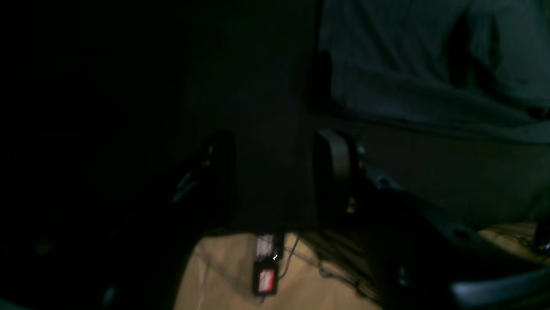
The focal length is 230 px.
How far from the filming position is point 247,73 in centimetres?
18.4

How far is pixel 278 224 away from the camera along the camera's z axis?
196 mm

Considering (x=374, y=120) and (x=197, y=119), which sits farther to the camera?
(x=374, y=120)

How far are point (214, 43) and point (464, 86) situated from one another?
302mm

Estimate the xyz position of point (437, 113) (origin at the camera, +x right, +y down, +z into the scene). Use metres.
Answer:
(0.183, -0.051, 0.270)

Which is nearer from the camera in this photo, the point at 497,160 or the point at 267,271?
the point at 497,160

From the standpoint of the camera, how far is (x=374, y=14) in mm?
234

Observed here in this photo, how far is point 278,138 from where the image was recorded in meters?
0.193

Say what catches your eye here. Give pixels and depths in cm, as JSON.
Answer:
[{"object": "shirt", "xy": [430, 65], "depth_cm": 26.2}, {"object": "power strip", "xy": [266, 275], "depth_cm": 87.9}]

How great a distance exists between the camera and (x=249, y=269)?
3.016ft

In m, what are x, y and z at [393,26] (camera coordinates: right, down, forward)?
(0.120, -0.137, 0.243)

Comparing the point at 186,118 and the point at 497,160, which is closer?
the point at 186,118

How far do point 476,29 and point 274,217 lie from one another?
0.343 meters

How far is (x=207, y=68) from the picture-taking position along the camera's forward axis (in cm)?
17.3

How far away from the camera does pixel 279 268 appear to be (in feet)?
2.954

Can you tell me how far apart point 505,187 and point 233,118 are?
0.400 m

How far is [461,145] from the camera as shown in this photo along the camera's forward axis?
0.965 feet

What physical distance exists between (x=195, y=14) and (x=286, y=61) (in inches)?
3.00
